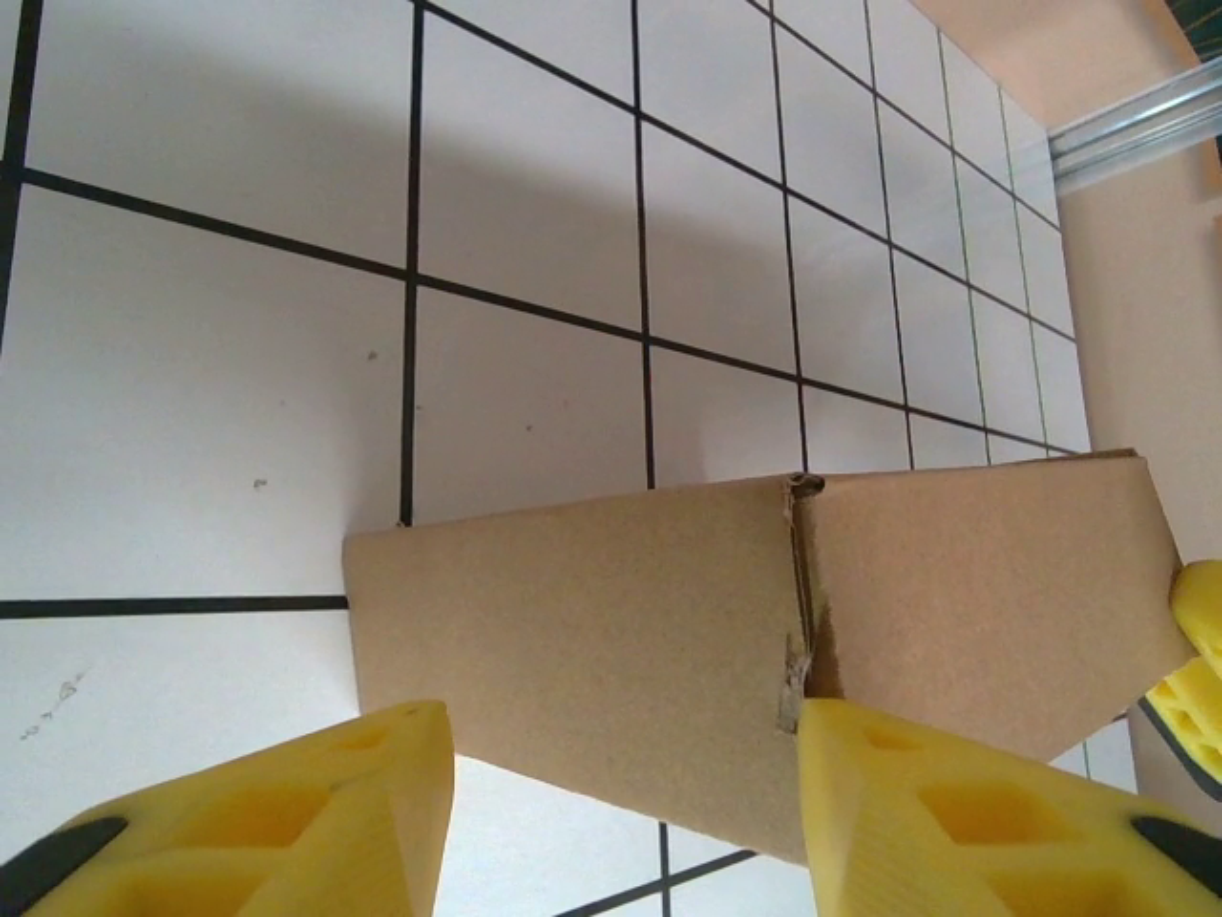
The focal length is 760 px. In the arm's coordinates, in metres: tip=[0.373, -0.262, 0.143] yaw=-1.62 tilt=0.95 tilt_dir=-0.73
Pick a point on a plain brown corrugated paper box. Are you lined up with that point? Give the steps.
Plain brown corrugated paper box: pixel (600, 640)
Where the gripper would land, going straight down: (268, 684)
Offset right in the picture: about 0.019 m
Offset up in the picture: about 0.011 m
Picture right, in the arm's axes = (cos(yaw), sin(yaw)) = (cos(-1.62), sin(-1.62)) = (-0.049, -0.999)
Picture up, in the arm's axes = (-sin(yaw), cos(yaw)) = (0.999, -0.049)
Move = offset right * picture right + offset up * picture up = 0.019 * (-0.049, -0.999) + 0.011 * (0.999, -0.049) = (0.010, -0.020) m
Goal = tip + move = (0.373, -0.262) + (0.010, -0.020) = (0.383, -0.282) m
Distance to move = sqrt(0.010^2 + (-0.020)^2) = 0.022 m
Lined up (within 0.02 m)? 0.022 >= 0.02, so no
